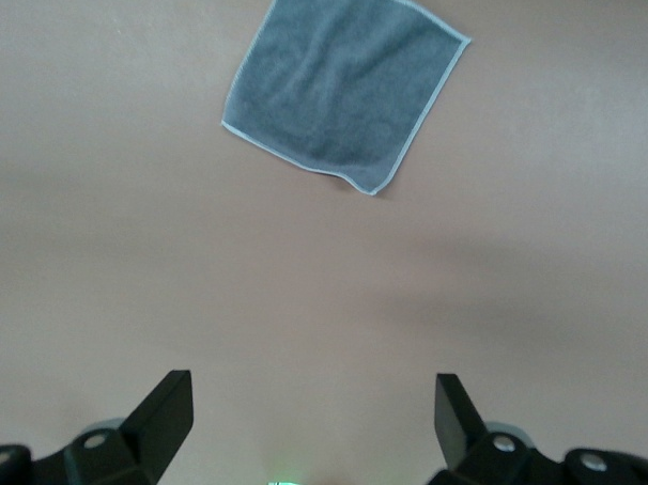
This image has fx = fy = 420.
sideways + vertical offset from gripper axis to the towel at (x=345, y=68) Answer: 1.6 cm to the right, 21.6 cm up
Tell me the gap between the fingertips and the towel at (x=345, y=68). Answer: about 42.8 cm
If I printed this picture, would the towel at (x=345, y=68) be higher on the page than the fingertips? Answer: yes
